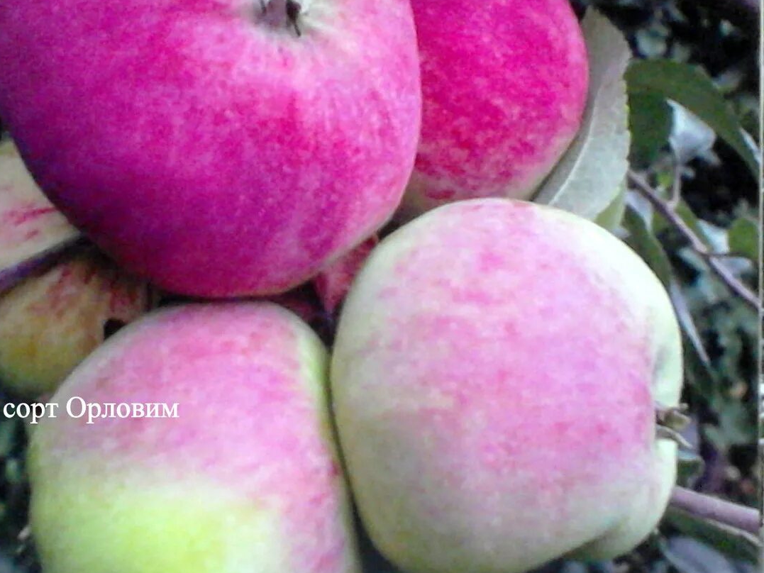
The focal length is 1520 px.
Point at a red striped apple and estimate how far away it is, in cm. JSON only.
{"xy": [208, 65], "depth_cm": 25.1}
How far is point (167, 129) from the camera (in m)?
0.250
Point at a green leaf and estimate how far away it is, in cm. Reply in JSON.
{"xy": [598, 130], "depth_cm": 31.2}
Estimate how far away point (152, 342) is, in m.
0.272
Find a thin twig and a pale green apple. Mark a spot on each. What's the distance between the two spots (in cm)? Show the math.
Thin twig: at (694, 241), depth ≈ 39.1 cm
Pale green apple: at (506, 393), depth ≈ 25.7 cm
Gap in the image plane ≈ 6.9 cm
Depth gap = 39.1 - 25.7 = 13.4 cm
Straight-line distance = √(gap in the image plane² + depth gap²) = √(6.9² + 13.4²) = 15.1 cm
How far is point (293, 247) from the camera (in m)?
0.266
